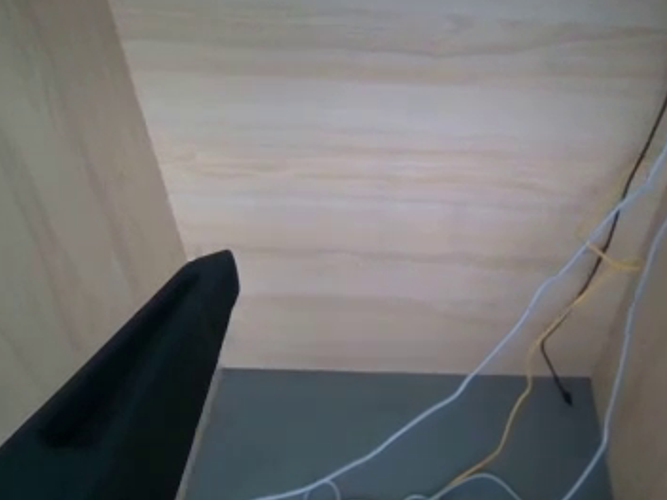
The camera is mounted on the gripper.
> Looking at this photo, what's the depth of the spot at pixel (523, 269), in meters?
1.003 m.
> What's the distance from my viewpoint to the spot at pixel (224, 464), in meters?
1.105 m.
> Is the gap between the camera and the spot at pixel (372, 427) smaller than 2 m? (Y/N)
Y.
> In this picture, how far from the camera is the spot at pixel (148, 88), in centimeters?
87.7 cm.
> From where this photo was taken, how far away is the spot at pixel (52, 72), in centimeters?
71.0 cm.
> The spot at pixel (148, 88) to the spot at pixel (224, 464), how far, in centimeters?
60.9 cm.
